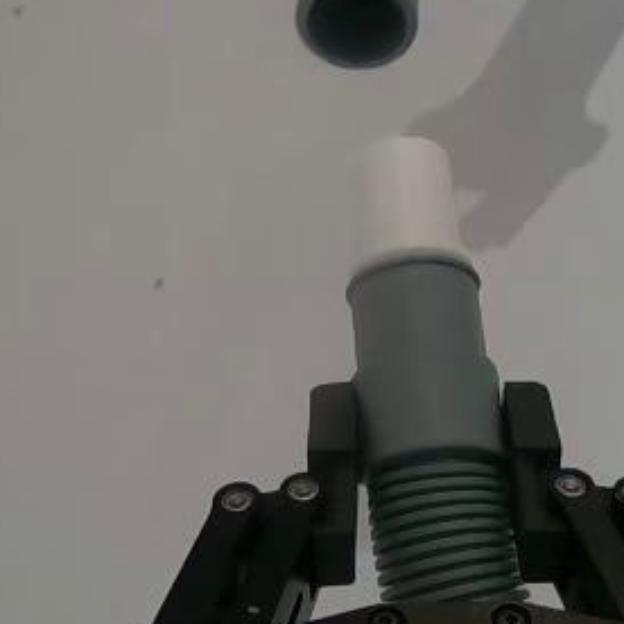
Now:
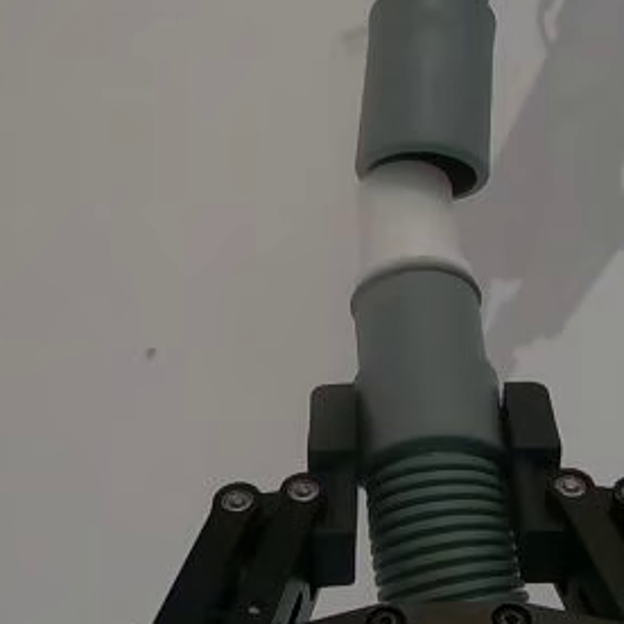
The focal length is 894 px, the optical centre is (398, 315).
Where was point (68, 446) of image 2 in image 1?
[76, 365]
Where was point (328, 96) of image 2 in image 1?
hidden
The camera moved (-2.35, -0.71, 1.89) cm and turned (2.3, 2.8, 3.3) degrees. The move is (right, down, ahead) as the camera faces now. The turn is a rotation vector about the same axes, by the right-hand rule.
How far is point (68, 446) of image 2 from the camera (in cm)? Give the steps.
Same point in image 1: (76, 365)
Lens distortion: small
With the camera's turn undone = (76, 365) rotated by (-2.3, -2.8, -3.3) degrees = (29, 423)
Parallax in x = 29 - 68 = -39 px
Pixels from centre = 29 - 398 = -369 px
Depth = (focal length * move right - pixels from centre * move ahead) / parallax = (894 * (-2.35) - (-369) * 1.89) / (-39) = (-2100.9 - (-697.41)) / (-39) = -1403.49 / (-39) = 36.0 cm
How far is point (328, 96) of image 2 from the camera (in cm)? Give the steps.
Same point in image 1: hidden, so can't triangulate
Depth by eye: about 38.3 cm
